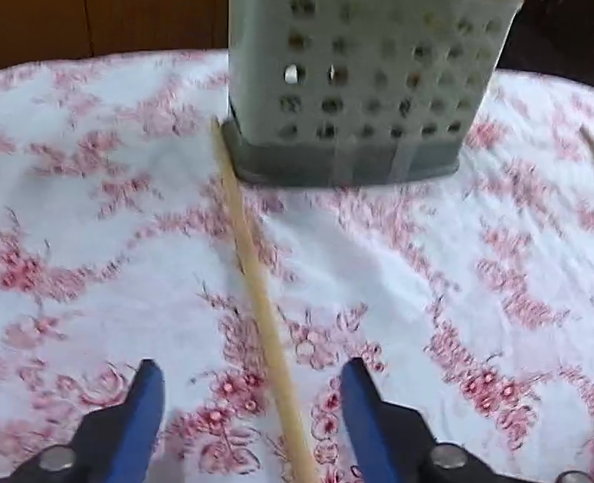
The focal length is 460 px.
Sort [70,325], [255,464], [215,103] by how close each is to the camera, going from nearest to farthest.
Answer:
[255,464], [70,325], [215,103]

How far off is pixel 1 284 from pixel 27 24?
4.316 ft

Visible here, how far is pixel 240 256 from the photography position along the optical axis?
183 millimetres

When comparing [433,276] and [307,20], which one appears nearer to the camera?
[307,20]

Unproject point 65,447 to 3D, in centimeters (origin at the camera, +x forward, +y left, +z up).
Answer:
(7.1, 4.3, -3.9)

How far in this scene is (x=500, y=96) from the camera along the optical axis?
332 mm

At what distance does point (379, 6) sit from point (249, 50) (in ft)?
0.182

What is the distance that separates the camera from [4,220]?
0.182 meters

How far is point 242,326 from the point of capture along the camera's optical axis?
0.163m

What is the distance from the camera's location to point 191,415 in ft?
0.450

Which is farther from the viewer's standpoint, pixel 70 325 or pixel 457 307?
pixel 457 307

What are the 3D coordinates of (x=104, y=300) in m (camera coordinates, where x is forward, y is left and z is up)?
(0.162, 0.073, -0.022)

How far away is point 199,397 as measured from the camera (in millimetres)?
142

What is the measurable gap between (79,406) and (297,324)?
0.273ft

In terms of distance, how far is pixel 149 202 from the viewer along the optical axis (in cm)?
20.1

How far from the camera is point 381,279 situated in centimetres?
18.5

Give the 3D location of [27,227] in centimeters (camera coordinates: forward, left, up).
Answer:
(18.1, 12.2, 0.8)

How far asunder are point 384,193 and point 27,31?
134.8 centimetres

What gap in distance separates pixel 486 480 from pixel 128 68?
311 mm

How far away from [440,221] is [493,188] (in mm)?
53

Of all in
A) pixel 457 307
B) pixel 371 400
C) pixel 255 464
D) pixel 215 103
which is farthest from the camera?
pixel 215 103

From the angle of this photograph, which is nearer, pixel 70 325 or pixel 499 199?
pixel 70 325

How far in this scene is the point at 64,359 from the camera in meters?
0.142
